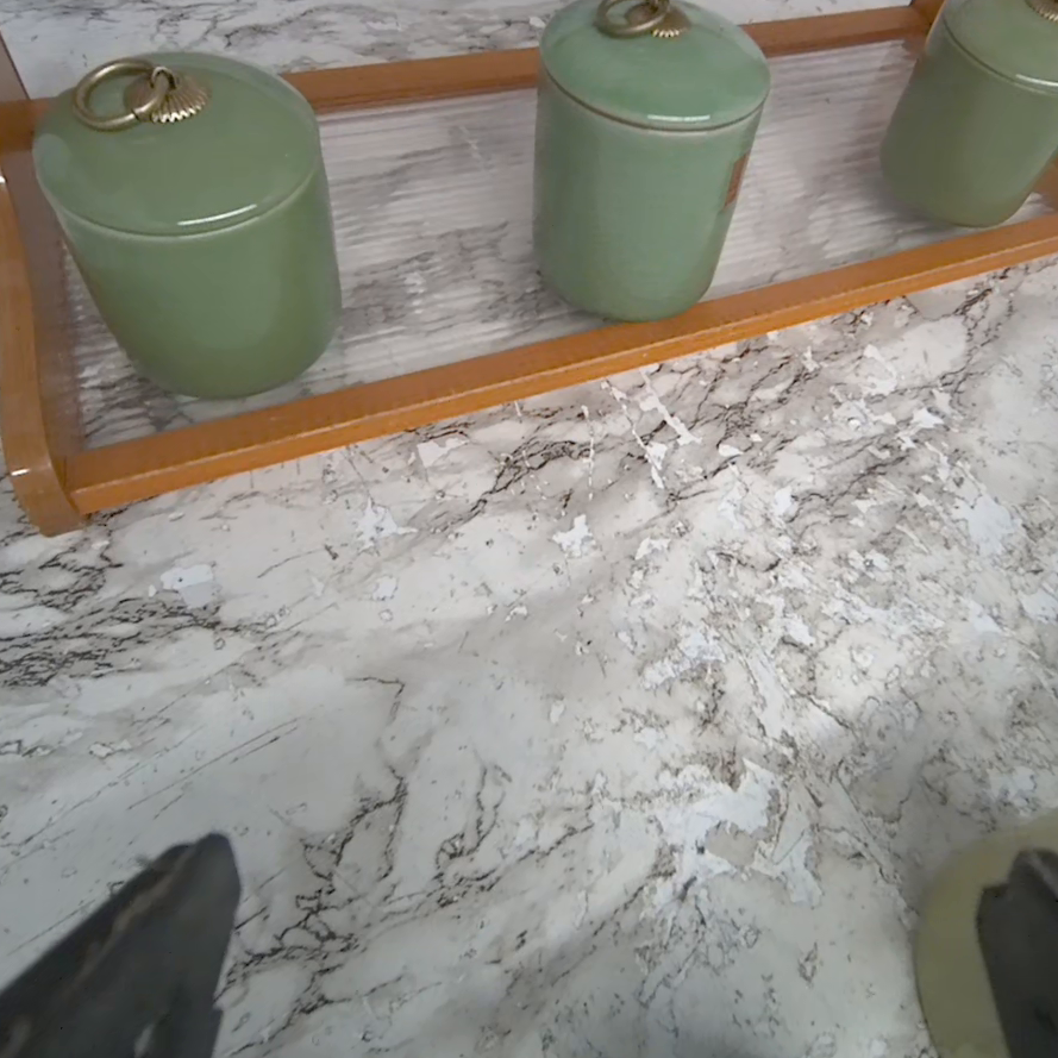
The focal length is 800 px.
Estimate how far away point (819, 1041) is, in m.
0.22
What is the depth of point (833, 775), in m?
0.26
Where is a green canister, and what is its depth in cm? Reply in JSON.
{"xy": [182, 180], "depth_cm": 21.7}
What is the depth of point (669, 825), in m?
0.24
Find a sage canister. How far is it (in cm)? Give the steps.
Location: (650, 86)
Edge pixels: (536, 126), (741, 185)
Size in the image = sqrt((741 - 536)^2 + (185 - 126)^2) = 213 px
Real size ≈ 7.4 cm
Depth = focal length * real size / size in the image = 800 * 7.4 / 213 = 27.8 cm
